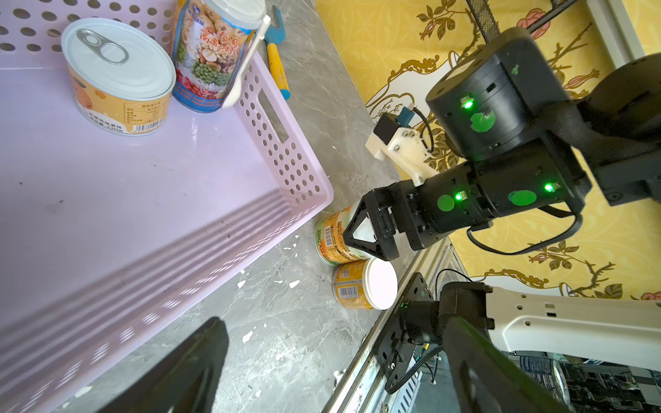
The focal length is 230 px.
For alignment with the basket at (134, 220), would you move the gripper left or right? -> left
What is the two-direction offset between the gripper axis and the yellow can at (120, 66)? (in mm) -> 186 mm left; 95 mm up
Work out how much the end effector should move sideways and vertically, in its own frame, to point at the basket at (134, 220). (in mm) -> 192 mm left; 29 mm down
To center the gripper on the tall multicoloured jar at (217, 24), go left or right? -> left
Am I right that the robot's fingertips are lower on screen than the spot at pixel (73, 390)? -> no
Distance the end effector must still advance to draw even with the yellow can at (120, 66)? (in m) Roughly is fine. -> 0.17 m
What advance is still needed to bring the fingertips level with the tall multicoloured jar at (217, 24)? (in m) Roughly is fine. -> 0.19 m
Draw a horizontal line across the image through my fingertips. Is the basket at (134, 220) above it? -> yes
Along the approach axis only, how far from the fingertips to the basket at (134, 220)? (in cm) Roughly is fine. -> 13 cm
